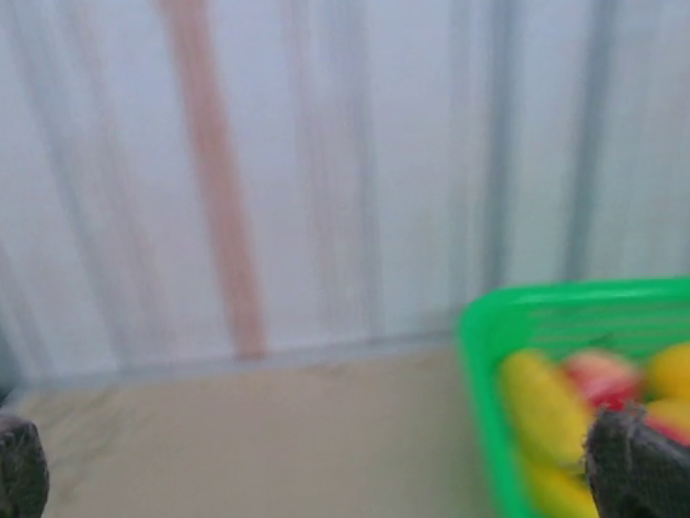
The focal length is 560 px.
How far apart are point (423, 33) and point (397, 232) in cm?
18.7

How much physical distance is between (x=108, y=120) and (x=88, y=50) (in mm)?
60

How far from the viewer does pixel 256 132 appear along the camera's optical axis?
0.501m

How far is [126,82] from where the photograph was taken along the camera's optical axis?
0.468m

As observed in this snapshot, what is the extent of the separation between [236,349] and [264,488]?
0.628 ft

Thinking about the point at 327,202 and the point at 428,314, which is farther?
the point at 428,314

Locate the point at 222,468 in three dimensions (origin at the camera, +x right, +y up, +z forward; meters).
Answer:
(-0.103, -0.177, 0.465)

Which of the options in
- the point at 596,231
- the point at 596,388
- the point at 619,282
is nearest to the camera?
the point at 596,388

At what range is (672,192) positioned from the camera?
572 millimetres

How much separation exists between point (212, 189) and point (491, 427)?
32.1 cm

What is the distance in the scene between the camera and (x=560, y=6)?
0.479 meters

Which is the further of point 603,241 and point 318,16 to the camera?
point 603,241

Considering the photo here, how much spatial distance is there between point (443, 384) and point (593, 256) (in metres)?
0.214

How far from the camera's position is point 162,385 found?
56.3 cm

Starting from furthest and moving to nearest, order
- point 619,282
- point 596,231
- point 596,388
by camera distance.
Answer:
point 596,231 → point 619,282 → point 596,388

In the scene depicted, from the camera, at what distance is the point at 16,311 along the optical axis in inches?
22.03

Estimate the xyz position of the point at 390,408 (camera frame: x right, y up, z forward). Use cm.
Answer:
(4.0, -13.6, 51.4)

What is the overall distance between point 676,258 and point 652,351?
173 millimetres

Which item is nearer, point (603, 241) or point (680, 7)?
point (680, 7)

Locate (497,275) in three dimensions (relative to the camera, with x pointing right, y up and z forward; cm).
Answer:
(15.9, -1.7, 59.7)

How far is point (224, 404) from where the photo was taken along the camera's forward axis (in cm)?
53.4

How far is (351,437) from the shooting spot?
0.487 m

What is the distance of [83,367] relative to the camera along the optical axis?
1.966 ft
